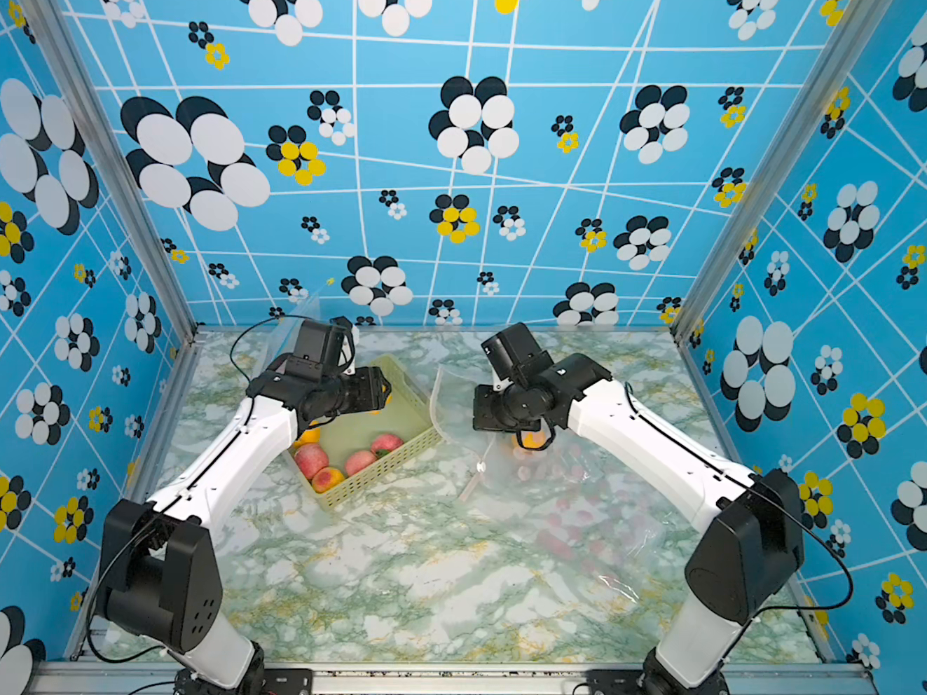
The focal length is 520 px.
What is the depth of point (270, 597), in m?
0.847
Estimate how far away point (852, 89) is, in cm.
78.9
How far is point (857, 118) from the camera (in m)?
0.785
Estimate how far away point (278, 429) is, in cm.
57.0
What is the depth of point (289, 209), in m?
1.027
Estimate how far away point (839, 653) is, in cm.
82.0
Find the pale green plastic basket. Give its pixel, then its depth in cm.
(406, 413), 109.0 cm
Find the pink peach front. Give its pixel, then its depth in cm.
(361, 459), 93.7 cm
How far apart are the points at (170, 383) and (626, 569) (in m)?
1.015
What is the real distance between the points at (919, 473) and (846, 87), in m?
0.589
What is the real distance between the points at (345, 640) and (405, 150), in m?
0.841
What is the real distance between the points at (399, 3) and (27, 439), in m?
0.845
